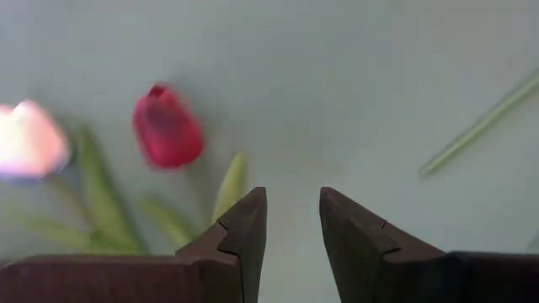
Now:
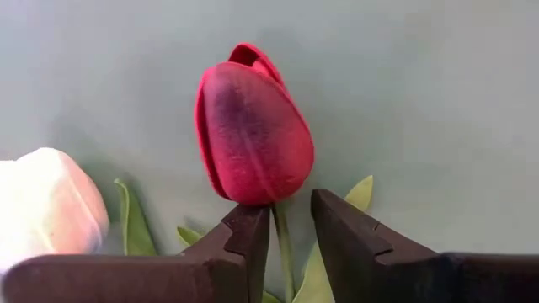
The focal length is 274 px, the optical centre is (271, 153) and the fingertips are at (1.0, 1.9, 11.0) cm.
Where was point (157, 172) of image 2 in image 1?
[102, 119]
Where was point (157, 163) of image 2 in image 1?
[102, 113]
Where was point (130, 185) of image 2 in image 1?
[85, 129]
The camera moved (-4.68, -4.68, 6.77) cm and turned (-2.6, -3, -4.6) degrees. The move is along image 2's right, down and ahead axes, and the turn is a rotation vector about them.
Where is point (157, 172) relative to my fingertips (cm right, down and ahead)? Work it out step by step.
Same point in image 1: (102, 119)
Lens distortion: small
Without the rotation = (102, 119) rotated by (2.6, 3, 4.6) degrees = (124, 95)
Disparity in y = 95 − 172 = -77 px
Pixels from centre = 95 − 153 = -58 px
Depth = (focal length × move down − pixels from centre × move ahead) / disparity = (274 × (-4.68) − (-58) × 6.77) / (-77) = (-1282.32 − (-392.66)) / (-77) = -889.66 / (-77) = 11.6 cm
Right of the camera = (x − centre x) × depth / focal length = (157 − 271) × 11.6 / 274 = -4.8 cm
Down from the camera = (y − centre y) × depth / focal length = (172 − 153) × 11.6 / 274 = 0.8 cm
Offset = (right, down, depth) − fingertips = (-4.8, 0.8, 11.6) − (1.0, 1.9, 11.0) = (-5.8, -1.1, 0.6) cm
Is that point where the fingertips would close? no
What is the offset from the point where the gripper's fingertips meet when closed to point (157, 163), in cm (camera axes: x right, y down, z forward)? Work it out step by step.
Same point in image 1: (102, 113)
Lens distortion: small
Without the rotation = (102, 113) rotated by (2.6, 3, 4.6) degrees = (124, 89)
Disparity in y = 89 − 163 = -74 px
Pixels from centre = 89 − 153 = -64 px
Depth = (focal length × move down − pixels from centre × move ahead) / disparity = (274 × (-4.68) − (-64) × 6.77) / (-74) = (-1282.32 − (-433.28)) / (-74) = -849.04 / (-74) = 11.5 cm
Right of the camera = (x − centre x) × depth / focal length = (157 − 271) × 11.5 / 274 = -4.8 cm
Down from the camera = (y − centre y) × depth / focal length = (163 − 153) × 11.5 / 274 = 0.4 cm
Offset = (right, down, depth) − fingertips = (-4.8, 0.4, 11.5) − (1.0, 1.9, 11.0) = (-5.8, -1.5, 0.5) cm
Is that point where the fingertips would close? no
